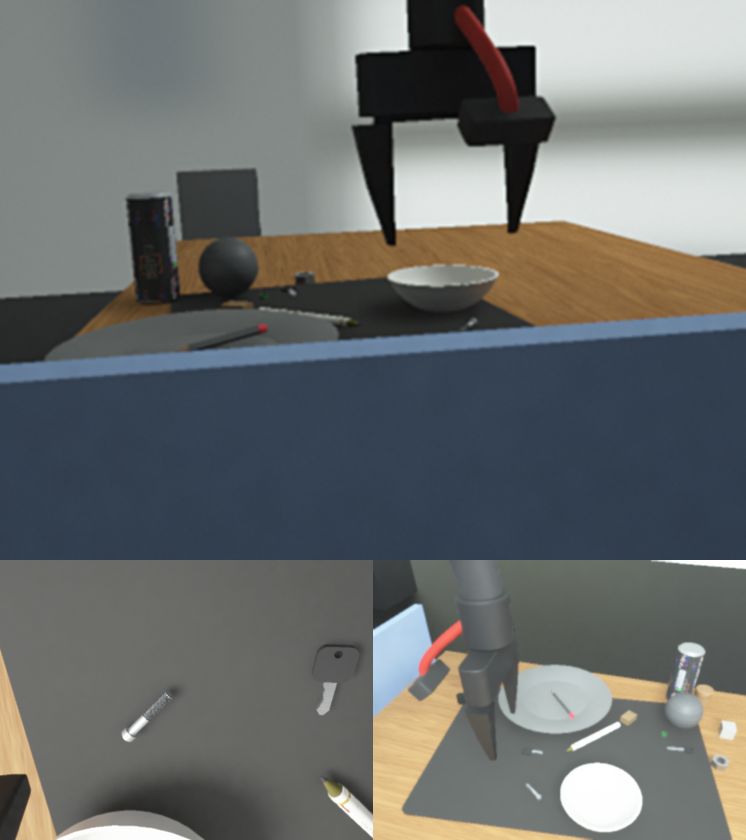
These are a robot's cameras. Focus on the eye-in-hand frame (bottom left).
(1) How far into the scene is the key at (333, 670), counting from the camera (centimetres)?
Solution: 21 cm
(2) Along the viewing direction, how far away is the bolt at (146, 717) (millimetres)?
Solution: 225 mm
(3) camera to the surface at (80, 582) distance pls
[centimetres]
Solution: 19 cm
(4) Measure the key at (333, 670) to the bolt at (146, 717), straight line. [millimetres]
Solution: 94 mm
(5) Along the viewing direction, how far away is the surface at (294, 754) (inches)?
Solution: 10 in
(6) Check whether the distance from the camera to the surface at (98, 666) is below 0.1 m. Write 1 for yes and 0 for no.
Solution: 0
